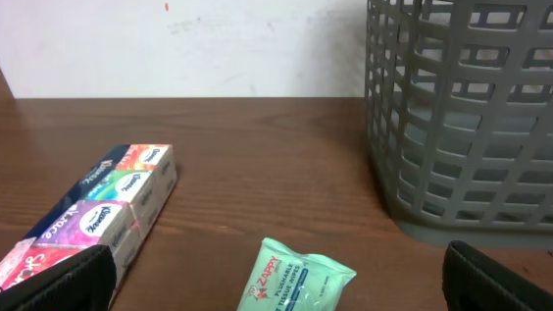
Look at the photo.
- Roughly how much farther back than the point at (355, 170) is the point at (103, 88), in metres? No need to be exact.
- 0.21 m
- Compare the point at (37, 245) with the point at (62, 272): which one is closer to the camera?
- The point at (62, 272)
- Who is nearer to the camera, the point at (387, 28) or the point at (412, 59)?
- The point at (412, 59)
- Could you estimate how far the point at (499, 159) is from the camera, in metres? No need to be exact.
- 0.23 m
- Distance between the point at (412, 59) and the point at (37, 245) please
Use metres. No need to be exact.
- 0.32 m
